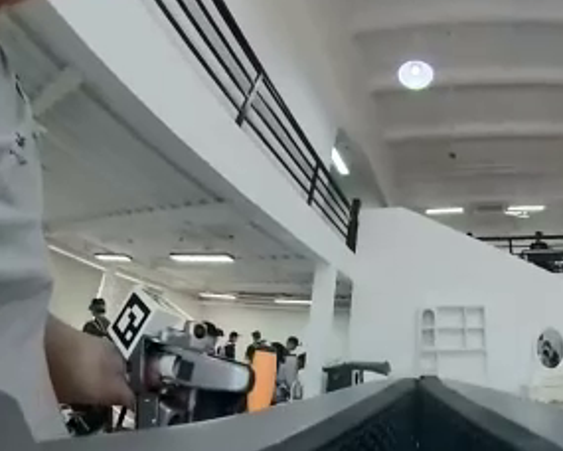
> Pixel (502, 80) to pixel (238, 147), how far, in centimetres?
around 514.6 centimetres
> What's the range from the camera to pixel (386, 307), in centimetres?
around 422.4 centimetres
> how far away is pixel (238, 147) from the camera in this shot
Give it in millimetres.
around 2601 millimetres
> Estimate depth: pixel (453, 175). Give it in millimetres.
around 6971 millimetres
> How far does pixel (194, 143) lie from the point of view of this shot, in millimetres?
around 2239 millimetres
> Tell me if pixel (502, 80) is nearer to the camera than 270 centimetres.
no
